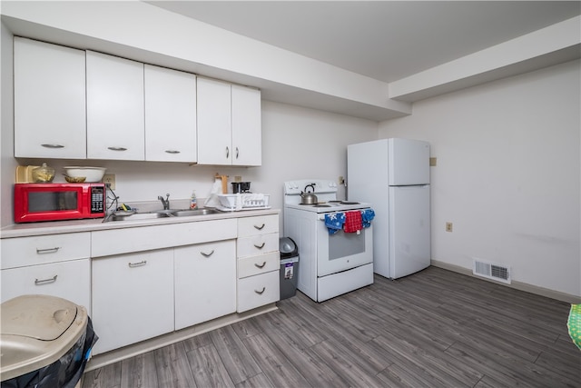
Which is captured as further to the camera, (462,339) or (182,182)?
(182,182)

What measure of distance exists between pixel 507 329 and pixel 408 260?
1114 millimetres

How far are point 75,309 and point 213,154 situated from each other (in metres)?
1.50

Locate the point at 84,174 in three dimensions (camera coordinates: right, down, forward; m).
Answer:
(-1.48, -0.14, 1.73)

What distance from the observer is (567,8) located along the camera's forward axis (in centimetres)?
184

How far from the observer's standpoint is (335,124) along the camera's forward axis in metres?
3.47

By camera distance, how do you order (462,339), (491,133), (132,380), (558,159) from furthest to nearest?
1. (491,133)
2. (558,159)
3. (462,339)
4. (132,380)

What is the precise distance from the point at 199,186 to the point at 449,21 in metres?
2.67

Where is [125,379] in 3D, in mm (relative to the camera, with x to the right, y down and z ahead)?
(-998, 1122, 1457)

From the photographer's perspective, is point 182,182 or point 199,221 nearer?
point 199,221

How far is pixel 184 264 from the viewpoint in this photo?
1.79 meters

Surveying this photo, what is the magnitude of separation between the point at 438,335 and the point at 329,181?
1927 millimetres

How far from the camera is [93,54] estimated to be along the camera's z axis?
1.72m

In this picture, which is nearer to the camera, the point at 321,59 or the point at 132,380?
the point at 132,380

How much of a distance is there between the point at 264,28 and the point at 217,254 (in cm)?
193

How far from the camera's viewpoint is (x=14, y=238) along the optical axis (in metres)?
1.29

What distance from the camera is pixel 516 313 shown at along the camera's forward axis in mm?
2117

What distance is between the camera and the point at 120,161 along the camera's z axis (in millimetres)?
2084

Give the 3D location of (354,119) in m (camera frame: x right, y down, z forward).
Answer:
(0.98, -1.14, 3.68)

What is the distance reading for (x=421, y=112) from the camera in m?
3.40

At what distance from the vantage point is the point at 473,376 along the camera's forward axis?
1.46m

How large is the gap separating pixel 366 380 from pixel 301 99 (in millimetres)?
2643

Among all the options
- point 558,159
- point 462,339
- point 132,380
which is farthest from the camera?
point 558,159
